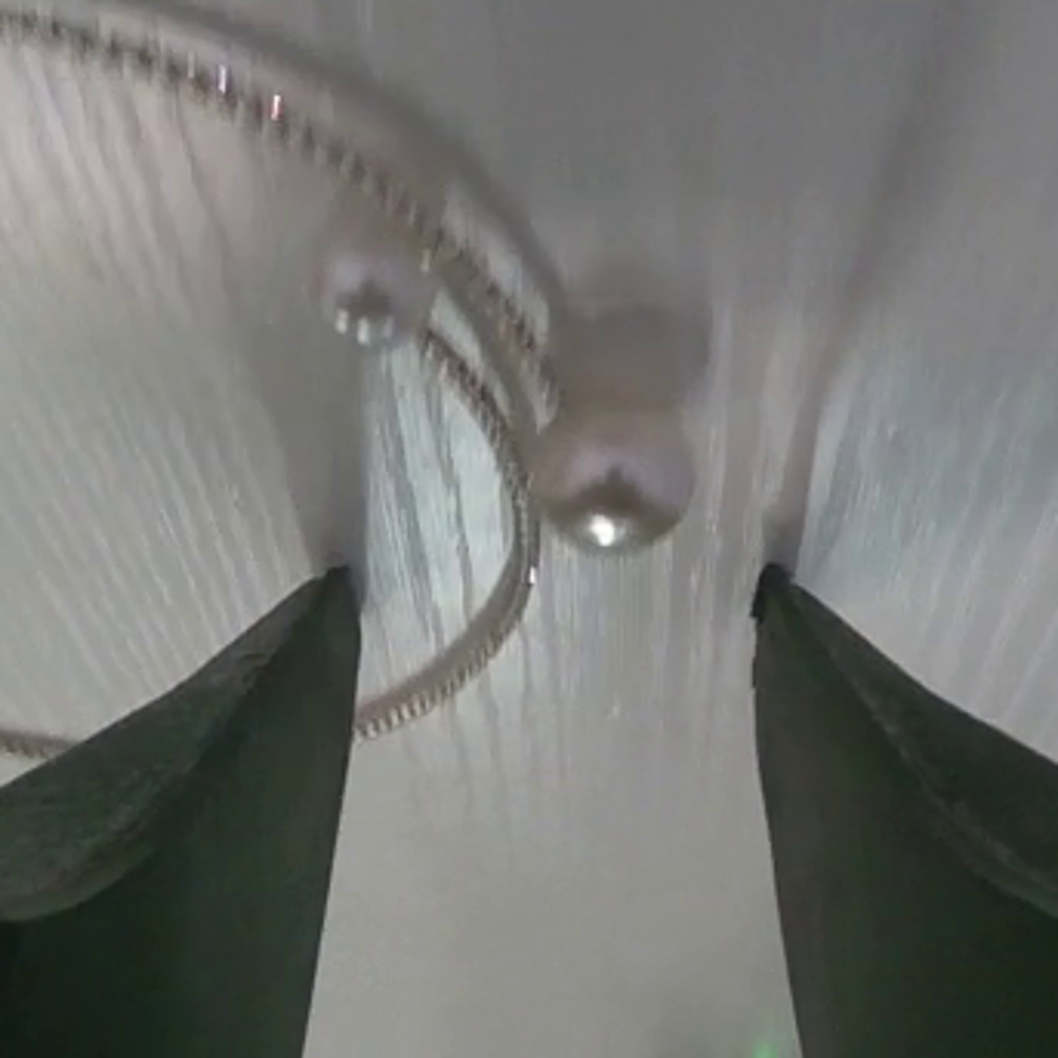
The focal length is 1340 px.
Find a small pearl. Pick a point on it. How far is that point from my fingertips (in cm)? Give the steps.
Where the fingertips would meet: pixel (552, 599), depth ≈ 14.9 cm
Small pearl: pixel (615, 476), depth ≈ 13.6 cm
Forward = object depth - fingertip depth = 13.6 - 14.9 = -1.3 cm
Right of the fingertips ≈ 0.7 cm
Down from the fingertips ≈ -1.4 cm
Straight-line distance = √(forward² + right² + down²) = √((-1.3)² + 0.7² + (-1.4)²) = 2.0 cm
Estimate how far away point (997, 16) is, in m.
0.10
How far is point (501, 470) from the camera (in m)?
0.14
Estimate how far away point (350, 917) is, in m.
0.22
